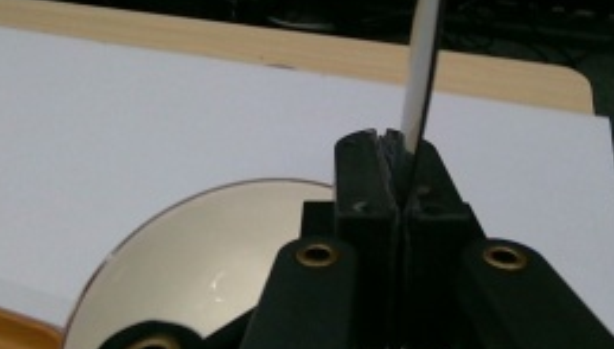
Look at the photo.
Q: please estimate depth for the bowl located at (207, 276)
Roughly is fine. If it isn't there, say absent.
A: 201 mm.
